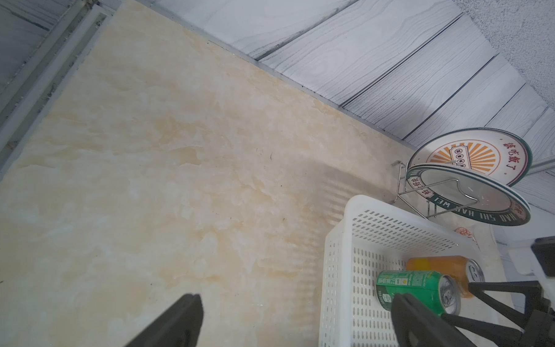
The range from the camera to the point at x=331, y=344 is twenty-five centimetres.
Depth comparison of the point at x=314, y=92 and the point at x=271, y=118: the farther is the point at x=314, y=92.
Seen from the camera, the point at x=478, y=270 lies at a depth of thirty-three centimetres.
From the viewpoint of this photo, the point at x=173, y=21 is thirty-eight centimetres away.
The point at x=314, y=92 lies at a distance from the point at x=276, y=77 of about ten centimetres.
Measured in 3D, the distance from the point at x=331, y=344 to the point at x=314, y=282 is nine centimetres.
The point at x=314, y=282 appears at a camera distance of thirty-three centimetres.
Measured from the camera, the point at x=276, y=77 is forty-four centimetres away.
